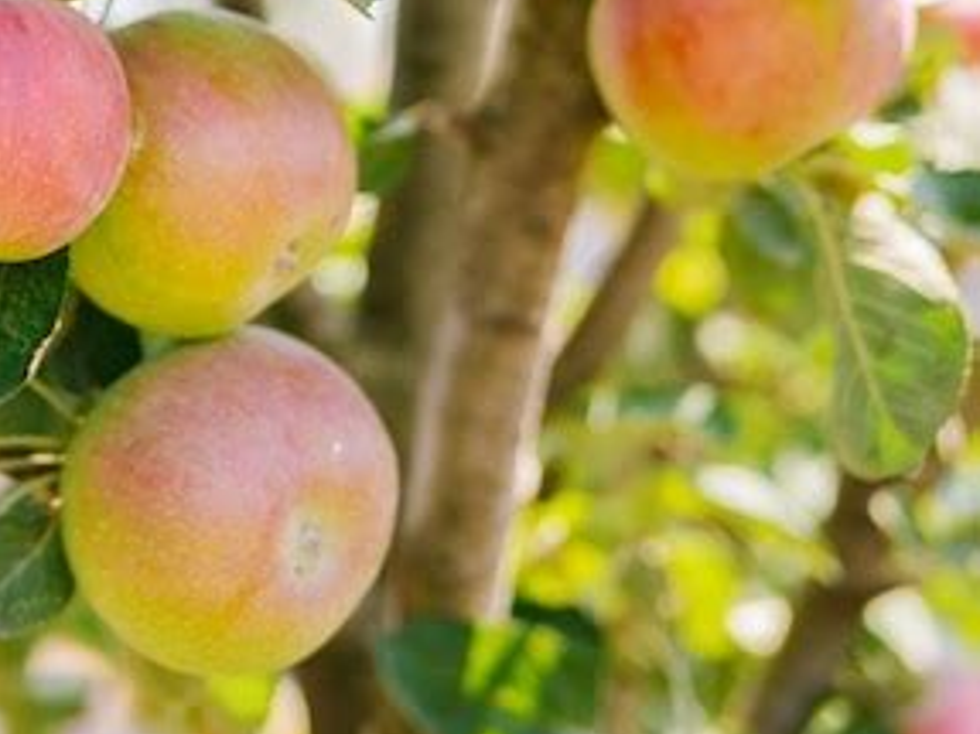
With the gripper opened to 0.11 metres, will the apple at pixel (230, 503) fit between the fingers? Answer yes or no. yes
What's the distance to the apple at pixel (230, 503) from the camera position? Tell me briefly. Roughly 0.786 metres.
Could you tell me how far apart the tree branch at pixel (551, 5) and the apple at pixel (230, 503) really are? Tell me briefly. 0.254 metres or so.
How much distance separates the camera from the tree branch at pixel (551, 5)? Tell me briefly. Close to 0.989 metres.
